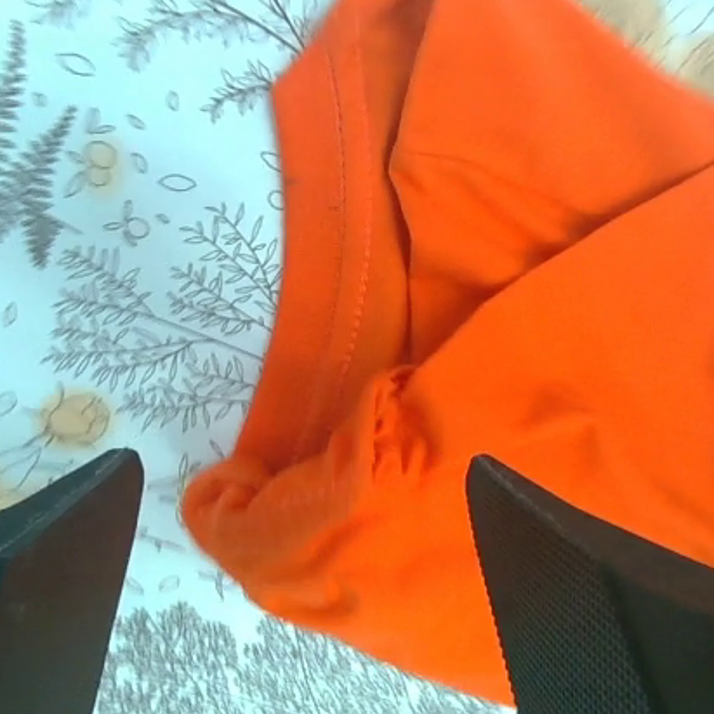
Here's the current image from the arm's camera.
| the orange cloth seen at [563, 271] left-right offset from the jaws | 8.1 cm right. |
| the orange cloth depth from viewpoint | 21.1 cm. |
